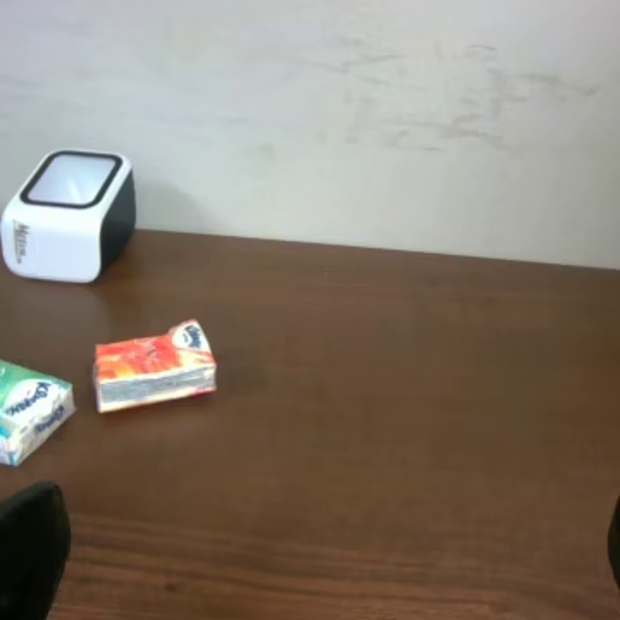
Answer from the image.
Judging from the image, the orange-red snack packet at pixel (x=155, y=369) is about 7.4cm long.
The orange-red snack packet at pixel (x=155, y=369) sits 35.7cm from the camera.
